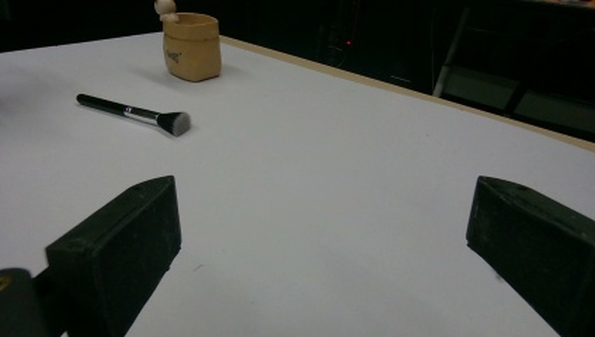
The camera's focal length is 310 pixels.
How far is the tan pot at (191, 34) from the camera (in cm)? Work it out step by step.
Real size ~ 7.5 cm
Edges: (163, 47), (219, 47)
Apparent size = 219 - 163 = 56 px
Distance from the camera = focal length * real size / apparent size = 310 * 7.5 / 56 = 41.5 cm
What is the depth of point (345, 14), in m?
1.850
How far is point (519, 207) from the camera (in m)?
0.073
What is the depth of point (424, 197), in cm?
25.6
